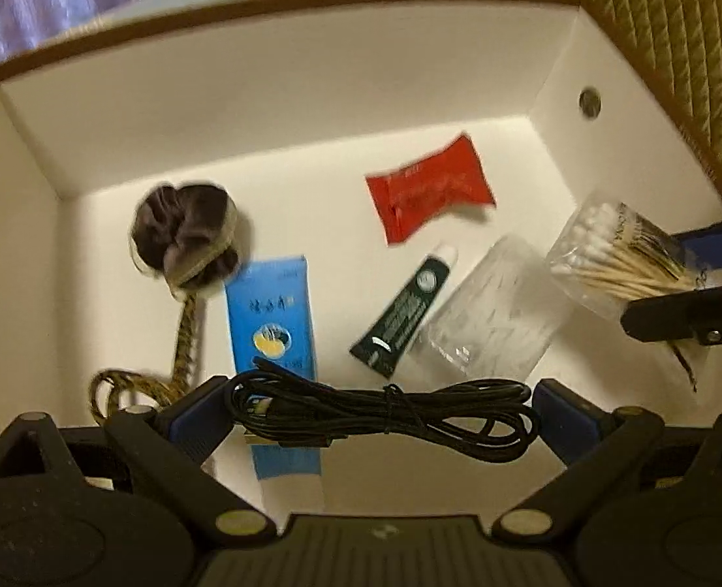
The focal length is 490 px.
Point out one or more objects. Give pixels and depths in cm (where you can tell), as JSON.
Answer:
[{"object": "coiled black cable", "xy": [388, 409]}, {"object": "brown-rimmed white box", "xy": [288, 111], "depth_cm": 26.2}]

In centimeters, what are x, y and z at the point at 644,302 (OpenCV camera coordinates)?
(9.9, 0.4, 15.0)

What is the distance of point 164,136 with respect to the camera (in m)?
0.249

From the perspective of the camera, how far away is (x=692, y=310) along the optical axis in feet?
0.442

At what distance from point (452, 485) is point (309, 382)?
0.118 m

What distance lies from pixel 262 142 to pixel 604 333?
23.5 cm

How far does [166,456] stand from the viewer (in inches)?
3.18

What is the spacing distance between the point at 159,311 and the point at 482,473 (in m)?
0.185

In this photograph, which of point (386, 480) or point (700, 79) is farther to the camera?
point (700, 79)

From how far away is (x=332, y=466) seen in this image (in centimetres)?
22.0

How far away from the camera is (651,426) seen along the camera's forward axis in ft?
0.281

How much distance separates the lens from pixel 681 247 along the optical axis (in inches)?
6.06

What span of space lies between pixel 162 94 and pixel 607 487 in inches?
9.76

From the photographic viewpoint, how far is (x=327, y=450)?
22.3cm

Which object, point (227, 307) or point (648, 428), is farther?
point (227, 307)

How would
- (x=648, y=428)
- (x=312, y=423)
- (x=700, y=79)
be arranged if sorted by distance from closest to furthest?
(x=648, y=428) → (x=312, y=423) → (x=700, y=79)

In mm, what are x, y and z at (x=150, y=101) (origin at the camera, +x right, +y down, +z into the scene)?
(-111, -97, 222)

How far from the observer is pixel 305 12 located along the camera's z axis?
0.661 ft
